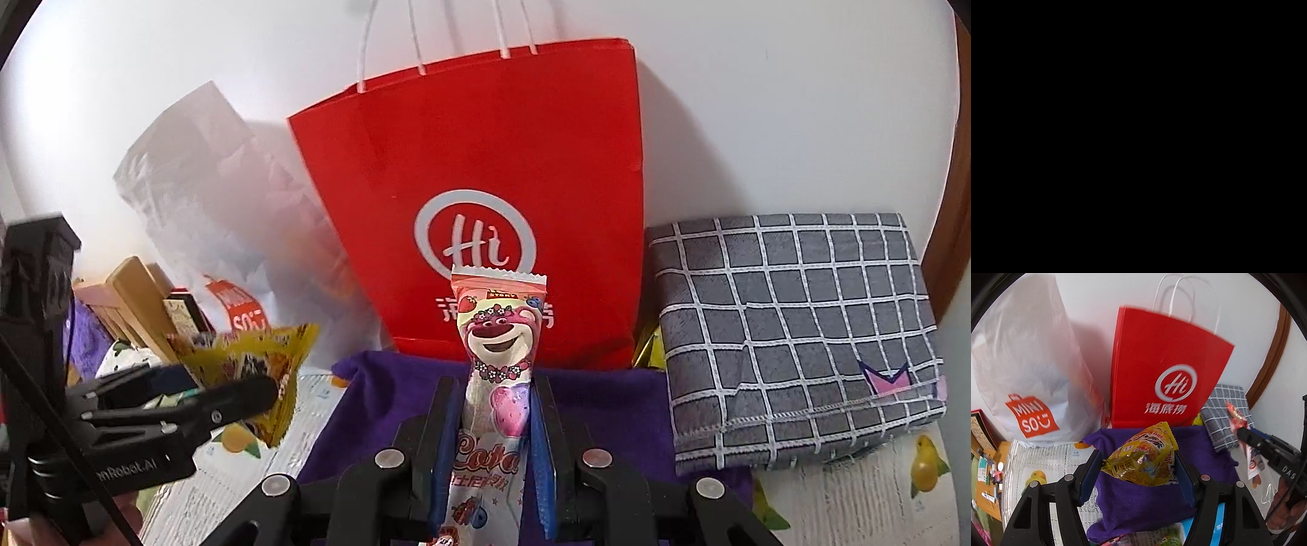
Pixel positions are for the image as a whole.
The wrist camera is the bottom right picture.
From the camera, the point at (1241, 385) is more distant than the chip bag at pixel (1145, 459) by 355 mm.
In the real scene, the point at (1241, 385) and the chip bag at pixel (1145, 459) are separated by 629 mm, point to point.
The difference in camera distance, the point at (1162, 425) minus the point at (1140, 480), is 32 mm.
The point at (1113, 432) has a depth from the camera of 275 mm.
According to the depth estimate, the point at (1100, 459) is 110 mm from the camera.
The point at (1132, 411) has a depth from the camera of 267 mm.
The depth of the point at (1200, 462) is 292 mm.
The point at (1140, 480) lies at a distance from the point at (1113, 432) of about 185 mm.
